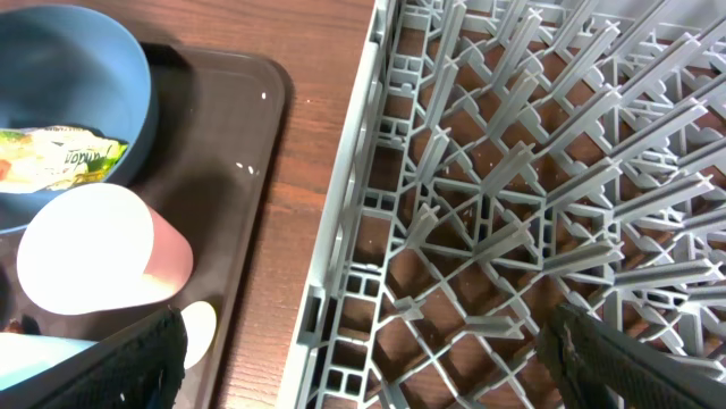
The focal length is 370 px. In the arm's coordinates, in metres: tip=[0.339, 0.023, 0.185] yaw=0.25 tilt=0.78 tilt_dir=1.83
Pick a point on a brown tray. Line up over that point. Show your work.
Brown tray: at (220, 90)
Spot straight below the gripper: (362, 338)
Gap right in the image ~ -0.135 m
Gap up in the image ~ 0.216 m
Image right, in the arm's axes = (cos(yaw), sin(yaw)) = (cos(0.25), sin(0.25)) = (0.969, 0.247)
Image up, in the arm's axes = (-sin(yaw), cos(yaw)) = (-0.247, 0.969)
Move = gap right * image right + gap up * image up = -0.135 * (0.969, 0.247) + 0.216 * (-0.247, 0.969) = (-0.184, 0.176) m
Goal = tip + move = (0.339, 0.023) + (-0.184, 0.176) = (0.155, 0.199) m
Distance to move = sqrt((-0.184)**2 + 0.176**2) = 0.255 m
Lined up before the move (within 0.02 m)? 0.255 >= 0.02, so no
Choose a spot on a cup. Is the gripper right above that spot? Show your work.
Cup: at (107, 260)
Spot straight below the gripper: (362, 338)
Gap right in the image ~ -0.145 m
Gap up in the image ~ 0.039 m
Image right, in the arm's axes = (cos(yaw), sin(yaw)) = (cos(0.25), sin(0.25)) = (0.969, 0.247)
Image up, in the arm's axes = (-sin(yaw), cos(yaw)) = (-0.247, 0.969)
Move = gap right * image right + gap up * image up = -0.145 * (0.969, 0.247) + 0.039 * (-0.247, 0.969) = (-0.150, 0.002) m
Goal = tip + move = (0.339, 0.023) + (-0.150, 0.002) = (0.189, 0.025) m
Distance to move = sqrt((-0.150)**2 + 0.002**2) = 0.150 m
Lined up (within 0.02 m)? 0.150 >= 0.02, so no
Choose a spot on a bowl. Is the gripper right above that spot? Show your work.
Bowl: at (74, 67)
Spot straight below the gripper: (362, 338)
Gap right in the image ~ -0.271 m
Gap up in the image ~ 0.233 m
Image right, in the arm's axes = (cos(yaw), sin(yaw)) = (cos(0.25), sin(0.25)) = (0.969, 0.247)
Image up, in the arm's axes = (-sin(yaw), cos(yaw)) = (-0.247, 0.969)
Move = gap right * image right + gap up * image up = -0.271 * (0.969, 0.247) + 0.233 * (-0.247, 0.969) = (-0.320, 0.159) m
Goal = tip + move = (0.339, 0.023) + (-0.320, 0.159) = (0.019, 0.182) m
Distance to move = sqrt((-0.320)**2 + 0.159**2) = 0.357 m
Lined up (within 0.02 m)? 0.357 >= 0.02, so no
